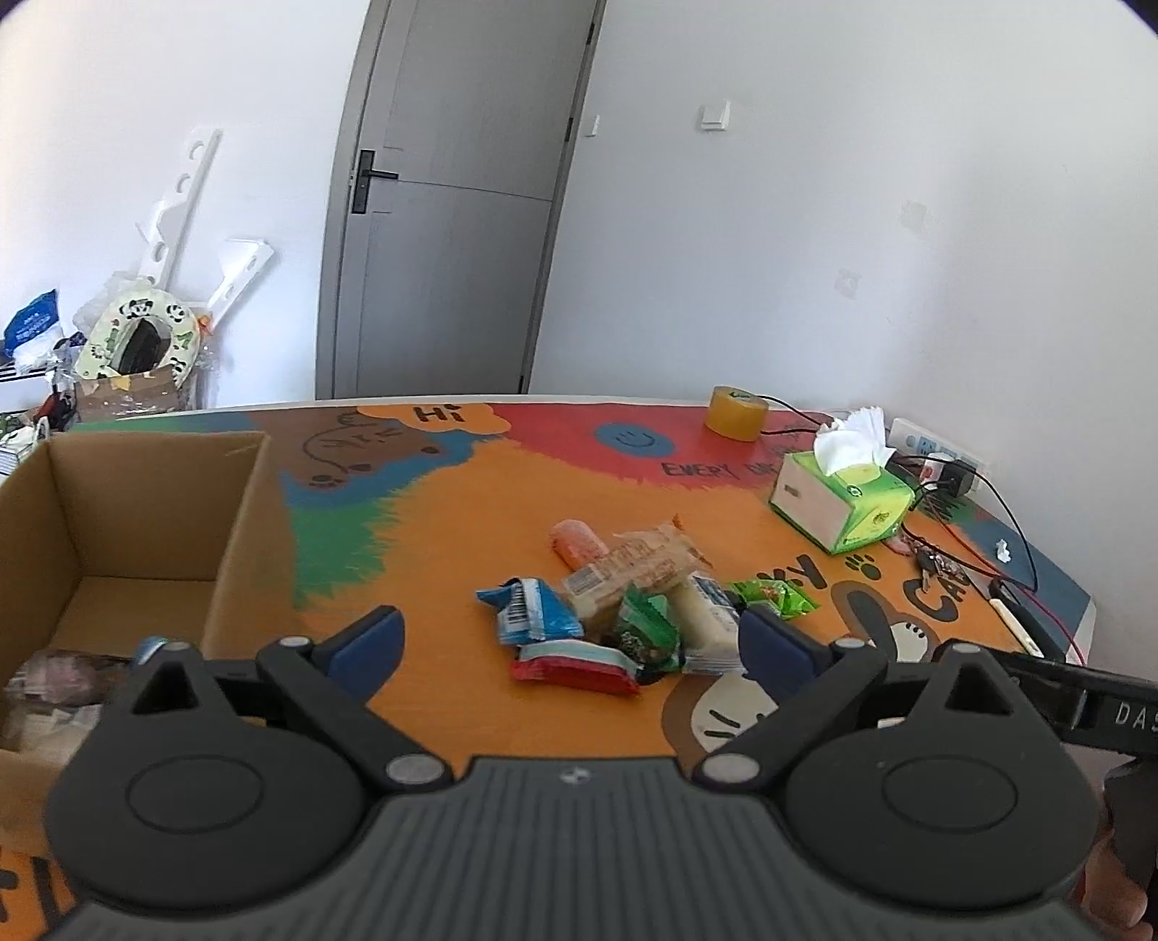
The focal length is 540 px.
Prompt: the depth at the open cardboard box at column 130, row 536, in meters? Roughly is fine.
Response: 0.24 meters

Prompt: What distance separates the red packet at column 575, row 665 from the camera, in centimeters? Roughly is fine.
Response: 27 centimeters

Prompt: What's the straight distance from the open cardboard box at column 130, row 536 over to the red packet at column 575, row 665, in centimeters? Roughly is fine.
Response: 27 centimeters

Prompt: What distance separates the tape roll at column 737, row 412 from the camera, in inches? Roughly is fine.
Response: 26 inches

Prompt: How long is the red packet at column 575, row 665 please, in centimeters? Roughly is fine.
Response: 7 centimeters

